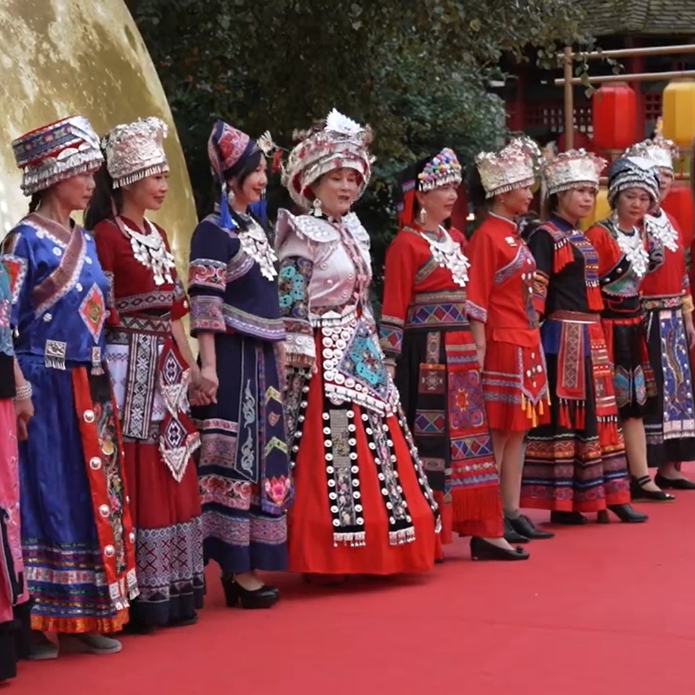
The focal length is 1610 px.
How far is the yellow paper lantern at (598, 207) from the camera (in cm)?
1112.5
